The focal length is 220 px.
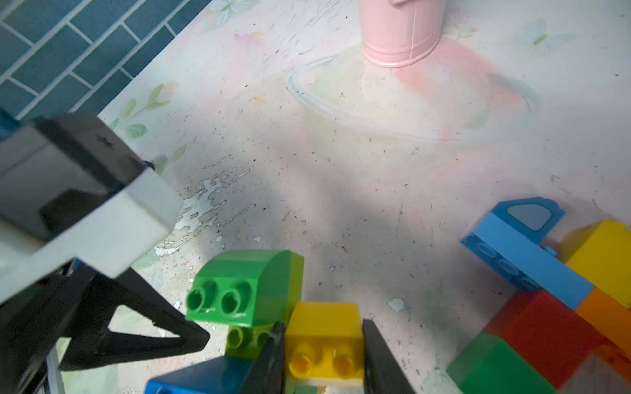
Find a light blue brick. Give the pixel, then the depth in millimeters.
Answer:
(522, 252), 149 millimeters

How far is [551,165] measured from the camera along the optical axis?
0.623 feet

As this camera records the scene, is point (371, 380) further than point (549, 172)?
No

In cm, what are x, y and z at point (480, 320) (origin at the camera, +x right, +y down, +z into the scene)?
(12.2, 8.2, 16.7)

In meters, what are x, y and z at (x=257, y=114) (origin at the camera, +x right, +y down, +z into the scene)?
(-0.086, -0.117, 0.310)

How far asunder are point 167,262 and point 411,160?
0.296 m

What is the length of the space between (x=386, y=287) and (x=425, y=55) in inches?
9.83

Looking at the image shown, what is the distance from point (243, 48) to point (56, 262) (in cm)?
39.6

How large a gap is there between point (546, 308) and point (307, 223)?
0.183m

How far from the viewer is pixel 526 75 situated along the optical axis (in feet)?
0.733

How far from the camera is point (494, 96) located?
0.737 ft

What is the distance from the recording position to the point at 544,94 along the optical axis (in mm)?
212

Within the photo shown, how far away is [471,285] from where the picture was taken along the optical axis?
17.6 cm

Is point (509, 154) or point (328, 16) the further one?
point (328, 16)

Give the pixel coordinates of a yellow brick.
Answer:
[604, 252]

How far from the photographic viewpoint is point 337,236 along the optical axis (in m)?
0.218

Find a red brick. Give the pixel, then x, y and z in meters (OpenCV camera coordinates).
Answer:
[543,327], at (0.135, 0.069, 0.133)

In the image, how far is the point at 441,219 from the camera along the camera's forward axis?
0.651 ft

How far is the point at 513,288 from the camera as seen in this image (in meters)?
0.169

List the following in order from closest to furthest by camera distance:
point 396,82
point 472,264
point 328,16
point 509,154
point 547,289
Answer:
1. point 547,289
2. point 472,264
3. point 509,154
4. point 396,82
5. point 328,16
